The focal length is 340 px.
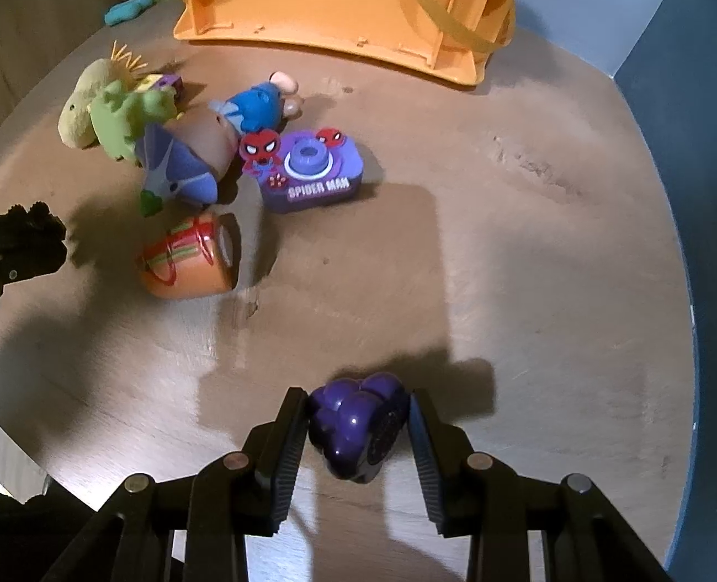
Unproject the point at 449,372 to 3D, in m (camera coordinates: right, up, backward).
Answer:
(0.042, -0.037, -0.148)

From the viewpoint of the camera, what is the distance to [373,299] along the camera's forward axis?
158 millimetres

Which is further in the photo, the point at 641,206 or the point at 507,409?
the point at 641,206

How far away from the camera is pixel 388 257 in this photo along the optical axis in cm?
16.9

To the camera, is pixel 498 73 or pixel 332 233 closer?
pixel 332 233

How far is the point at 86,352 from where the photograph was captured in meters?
0.128

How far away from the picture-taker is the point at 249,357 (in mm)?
141

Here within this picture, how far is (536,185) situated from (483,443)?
0.175 meters

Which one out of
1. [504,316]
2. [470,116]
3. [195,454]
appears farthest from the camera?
[470,116]

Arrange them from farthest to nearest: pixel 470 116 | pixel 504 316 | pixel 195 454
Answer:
pixel 470 116, pixel 504 316, pixel 195 454

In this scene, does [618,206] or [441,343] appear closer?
[441,343]

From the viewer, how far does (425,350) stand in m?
0.150

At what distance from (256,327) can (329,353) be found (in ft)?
0.118

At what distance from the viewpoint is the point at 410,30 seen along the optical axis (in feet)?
0.689

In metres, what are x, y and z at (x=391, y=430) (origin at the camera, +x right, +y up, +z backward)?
(0.011, -0.048, -0.110)

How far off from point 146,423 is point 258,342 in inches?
2.63

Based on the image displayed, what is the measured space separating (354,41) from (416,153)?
138 mm

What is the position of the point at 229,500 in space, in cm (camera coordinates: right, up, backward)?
(-2.9, -4.6, -6.0)

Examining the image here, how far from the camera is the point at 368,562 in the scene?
0.113 metres

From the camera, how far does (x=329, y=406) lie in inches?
4.19

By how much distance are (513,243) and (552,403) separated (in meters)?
0.093

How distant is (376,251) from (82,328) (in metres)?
0.163

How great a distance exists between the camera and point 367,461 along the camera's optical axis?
101 mm
